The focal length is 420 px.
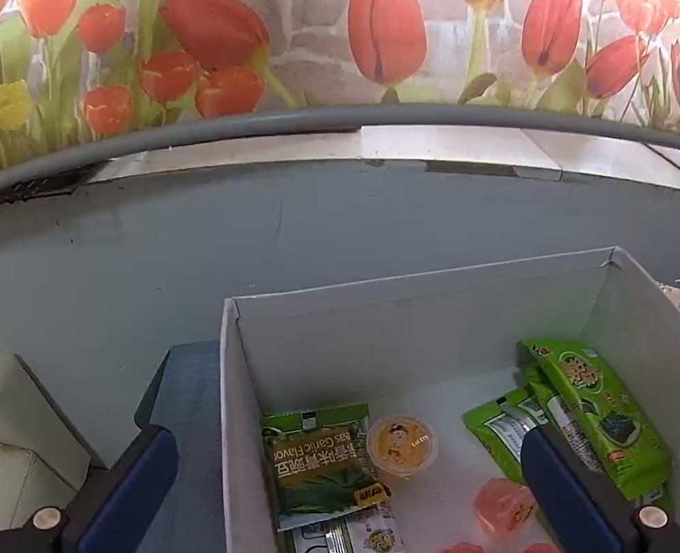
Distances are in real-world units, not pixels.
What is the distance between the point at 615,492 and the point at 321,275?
0.38 m

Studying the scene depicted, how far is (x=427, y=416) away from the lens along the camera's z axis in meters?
0.29

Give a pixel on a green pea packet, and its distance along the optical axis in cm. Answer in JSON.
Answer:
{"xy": [322, 464], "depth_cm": 23.2}

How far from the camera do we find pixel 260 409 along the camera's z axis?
0.29 m

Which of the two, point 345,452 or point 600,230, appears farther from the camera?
point 600,230

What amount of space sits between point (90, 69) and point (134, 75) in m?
0.04

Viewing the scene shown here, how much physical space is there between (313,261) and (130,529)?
0.36 m

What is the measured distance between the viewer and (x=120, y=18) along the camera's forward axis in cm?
24.5

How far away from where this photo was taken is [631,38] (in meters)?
0.27

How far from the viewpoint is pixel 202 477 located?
263 mm

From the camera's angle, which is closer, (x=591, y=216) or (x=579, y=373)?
(x=579, y=373)

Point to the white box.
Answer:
(251, 448)

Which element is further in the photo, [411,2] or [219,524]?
[411,2]

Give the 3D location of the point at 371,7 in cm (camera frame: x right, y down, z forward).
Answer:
(2.2, -20.2, 26.7)

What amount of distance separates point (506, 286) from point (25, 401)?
2.351 feet

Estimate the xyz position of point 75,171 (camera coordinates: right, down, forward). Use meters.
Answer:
(-0.272, -0.112, 0.360)

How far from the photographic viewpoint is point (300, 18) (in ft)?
0.88

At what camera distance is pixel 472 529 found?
223 mm

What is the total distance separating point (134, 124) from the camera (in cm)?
30.1
